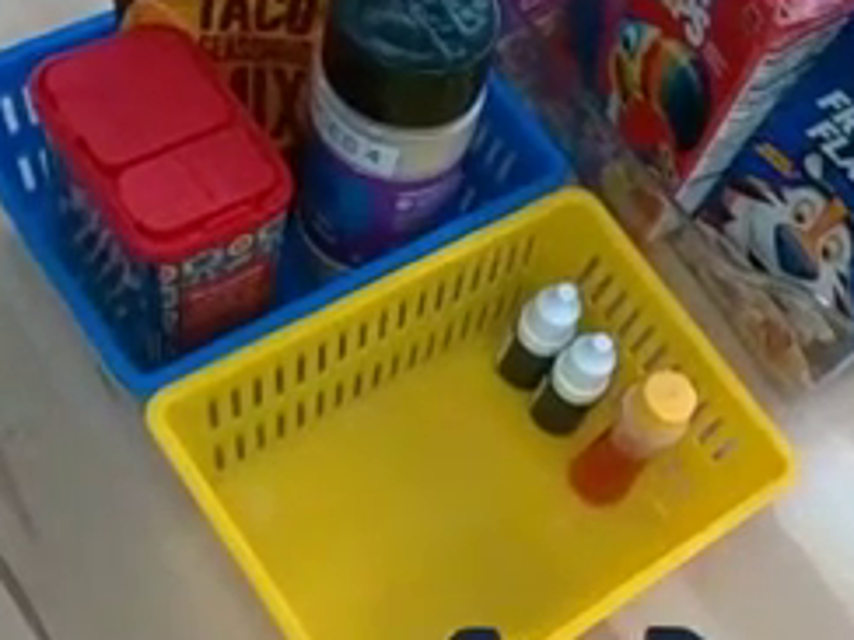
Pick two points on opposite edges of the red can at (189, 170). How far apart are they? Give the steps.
Real span: about 6.2 cm
Edge pixels: (65, 233), (265, 133)
Apparent span = sqrt((265 - 65)^2 + (233 - 133)^2) = 224 px
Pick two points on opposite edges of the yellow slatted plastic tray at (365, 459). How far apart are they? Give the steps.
Real span: about 12.3 cm
Edge pixels: (368, 288), (592, 623)
Apparent span = sqrt((592 - 368)^2 + (623 - 288)^2) = 403 px
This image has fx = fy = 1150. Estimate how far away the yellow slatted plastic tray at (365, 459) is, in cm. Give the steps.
Depth = focal length * real span / apparent span = 1150 * 12.3 / 403 = 35.1 cm
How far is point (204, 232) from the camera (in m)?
0.288
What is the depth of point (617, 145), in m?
0.383
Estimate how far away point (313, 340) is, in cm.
31.4
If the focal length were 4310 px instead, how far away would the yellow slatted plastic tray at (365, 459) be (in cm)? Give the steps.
Depth = focal length * real span / apparent span = 4310 * 12.3 / 403 = 131.5 cm
